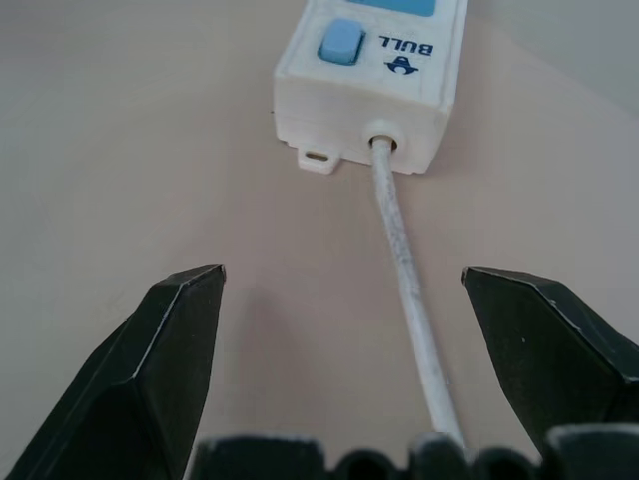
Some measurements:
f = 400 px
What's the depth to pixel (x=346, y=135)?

14.6 cm

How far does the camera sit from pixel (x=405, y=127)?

13.8 cm

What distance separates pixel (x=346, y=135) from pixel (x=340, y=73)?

2.2 cm

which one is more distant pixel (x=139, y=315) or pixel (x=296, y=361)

Pixel (x=296, y=361)

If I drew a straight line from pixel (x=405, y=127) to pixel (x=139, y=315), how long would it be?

10.8 cm

